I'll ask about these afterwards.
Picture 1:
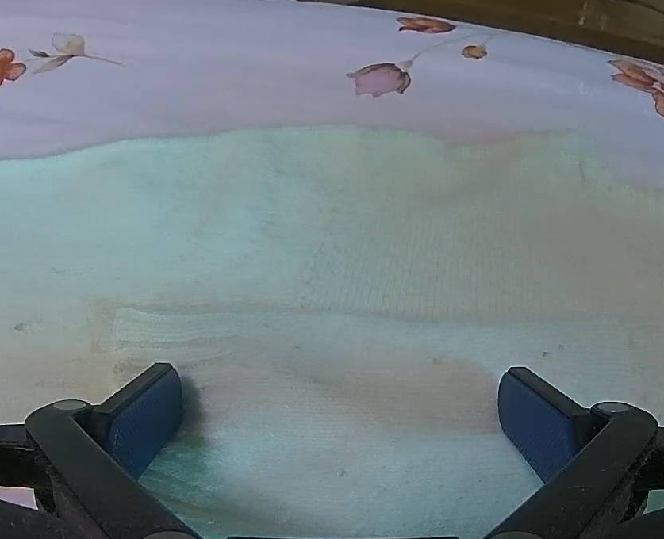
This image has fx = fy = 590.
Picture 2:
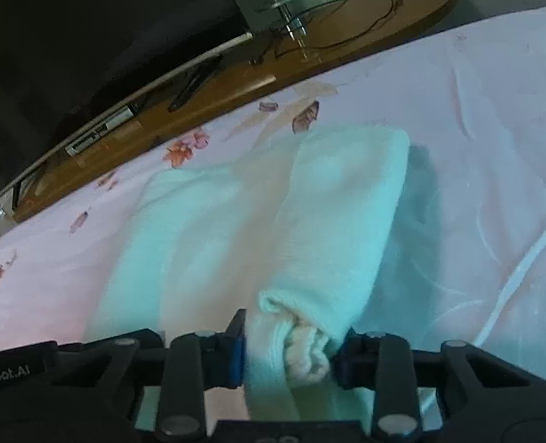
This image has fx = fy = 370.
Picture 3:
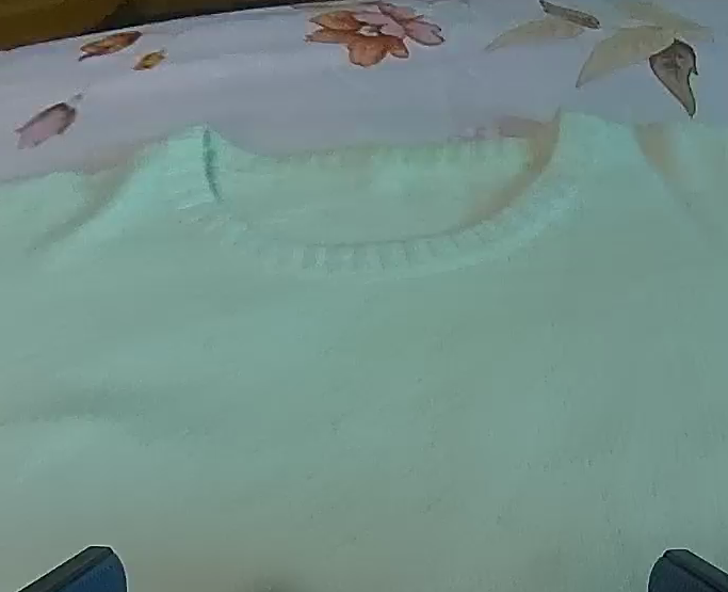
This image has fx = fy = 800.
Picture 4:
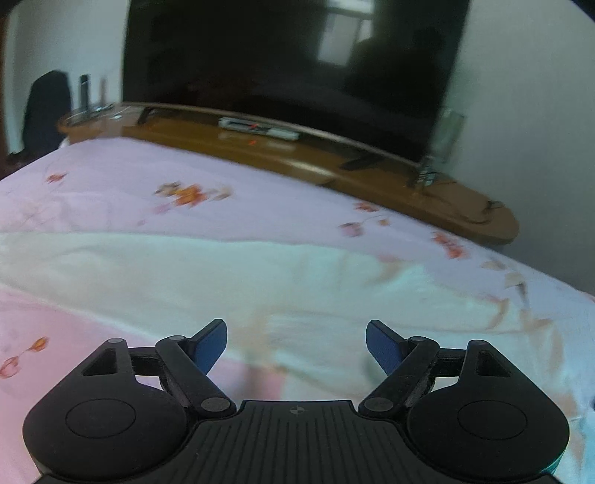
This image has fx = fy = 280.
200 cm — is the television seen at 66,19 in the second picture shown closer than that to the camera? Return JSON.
{"answer": true}

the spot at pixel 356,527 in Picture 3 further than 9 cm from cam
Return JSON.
{"answer": true}

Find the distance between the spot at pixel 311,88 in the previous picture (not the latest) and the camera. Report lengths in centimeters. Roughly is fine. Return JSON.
{"answer_cm": 38}

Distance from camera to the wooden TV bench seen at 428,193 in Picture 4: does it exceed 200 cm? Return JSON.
{"answer": false}

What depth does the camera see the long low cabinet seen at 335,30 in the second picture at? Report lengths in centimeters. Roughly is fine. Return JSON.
{"answer_cm": 75}

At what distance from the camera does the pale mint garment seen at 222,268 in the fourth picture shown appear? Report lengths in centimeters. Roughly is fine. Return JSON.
{"answer_cm": 27}

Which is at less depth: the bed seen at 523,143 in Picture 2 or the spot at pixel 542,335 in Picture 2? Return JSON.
{"answer": "spot at pixel 542,335 in Picture 2"}

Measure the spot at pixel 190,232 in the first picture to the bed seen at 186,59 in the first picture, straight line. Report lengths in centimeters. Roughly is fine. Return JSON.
{"answer_cm": 14}

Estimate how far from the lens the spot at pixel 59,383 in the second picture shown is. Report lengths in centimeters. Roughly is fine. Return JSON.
{"answer_cm": 7}

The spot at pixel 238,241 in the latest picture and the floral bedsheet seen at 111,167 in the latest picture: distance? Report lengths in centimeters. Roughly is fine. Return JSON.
{"answer_cm": 29}

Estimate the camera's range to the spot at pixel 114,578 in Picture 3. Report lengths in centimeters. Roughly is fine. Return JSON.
{"answer_cm": 13}

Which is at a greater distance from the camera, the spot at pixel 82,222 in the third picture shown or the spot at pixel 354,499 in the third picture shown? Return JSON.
{"answer": "spot at pixel 82,222 in the third picture shown"}

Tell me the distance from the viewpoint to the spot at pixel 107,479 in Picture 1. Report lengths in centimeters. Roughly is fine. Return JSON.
{"answer_cm": 8}

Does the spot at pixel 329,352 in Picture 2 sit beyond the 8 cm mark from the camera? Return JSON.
{"answer": true}

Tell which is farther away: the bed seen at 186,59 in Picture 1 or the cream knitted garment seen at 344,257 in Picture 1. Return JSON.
{"answer": "bed"}

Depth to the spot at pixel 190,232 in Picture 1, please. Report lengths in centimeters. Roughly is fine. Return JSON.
{"answer_cm": 21}

